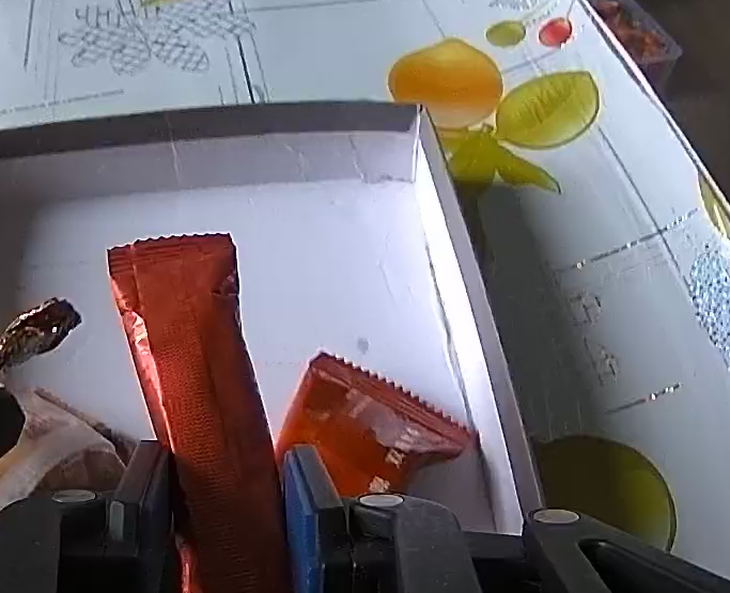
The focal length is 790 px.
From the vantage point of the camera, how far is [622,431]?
0.258 m

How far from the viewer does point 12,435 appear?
0.171 metres

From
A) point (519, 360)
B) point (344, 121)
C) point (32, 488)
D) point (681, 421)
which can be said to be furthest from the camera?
point (344, 121)

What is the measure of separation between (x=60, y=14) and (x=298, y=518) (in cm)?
36.2

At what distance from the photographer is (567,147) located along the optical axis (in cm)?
32.7

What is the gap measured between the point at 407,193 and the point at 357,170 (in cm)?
2.2

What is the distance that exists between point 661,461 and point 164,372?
174mm

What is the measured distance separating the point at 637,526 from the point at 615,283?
92mm

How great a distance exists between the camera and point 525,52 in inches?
14.25

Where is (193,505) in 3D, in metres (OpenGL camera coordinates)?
(-0.030, -0.038, -0.137)

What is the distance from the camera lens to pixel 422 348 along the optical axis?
275 millimetres

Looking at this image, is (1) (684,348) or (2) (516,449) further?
(1) (684,348)

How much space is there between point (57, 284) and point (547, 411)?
0.596ft

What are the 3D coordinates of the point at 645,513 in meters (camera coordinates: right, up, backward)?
(0.093, -0.070, -0.242)

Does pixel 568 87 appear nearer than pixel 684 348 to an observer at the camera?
No

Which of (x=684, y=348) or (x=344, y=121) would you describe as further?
(x=344, y=121)

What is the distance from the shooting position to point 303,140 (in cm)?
30.4

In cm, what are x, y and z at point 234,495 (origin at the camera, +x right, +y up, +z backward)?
(-2.3, -3.6, -14.0)

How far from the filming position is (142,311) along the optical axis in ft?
0.535

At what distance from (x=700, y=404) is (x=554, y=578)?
200 millimetres

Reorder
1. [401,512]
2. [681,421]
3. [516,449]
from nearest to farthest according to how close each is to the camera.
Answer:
1. [401,512]
2. [516,449]
3. [681,421]

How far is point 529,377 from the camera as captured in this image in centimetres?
27.2

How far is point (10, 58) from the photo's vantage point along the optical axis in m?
0.364
